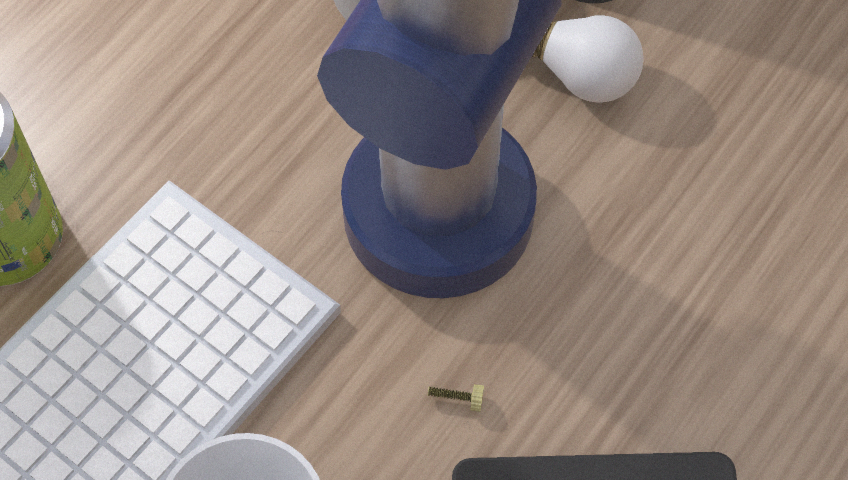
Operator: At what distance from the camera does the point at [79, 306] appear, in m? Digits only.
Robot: 0.810
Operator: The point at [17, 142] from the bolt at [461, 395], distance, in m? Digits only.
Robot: 0.269
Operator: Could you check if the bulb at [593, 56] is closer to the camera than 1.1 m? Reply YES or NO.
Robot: YES
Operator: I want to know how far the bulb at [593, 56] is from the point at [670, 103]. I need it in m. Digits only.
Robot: 0.070
